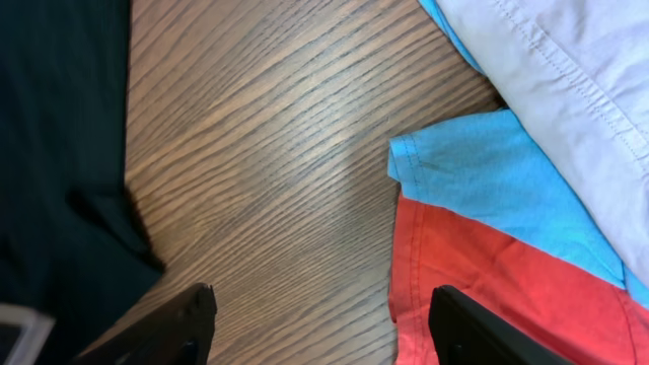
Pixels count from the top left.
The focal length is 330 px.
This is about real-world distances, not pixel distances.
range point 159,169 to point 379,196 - 6.6 in.
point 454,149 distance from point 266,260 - 6.2 in.
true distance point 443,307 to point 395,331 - 7.2 in.
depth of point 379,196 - 8.9 in.
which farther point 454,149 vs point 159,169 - Point 159,169.
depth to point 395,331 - 9.7 in.
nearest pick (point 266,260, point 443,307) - Point 443,307.
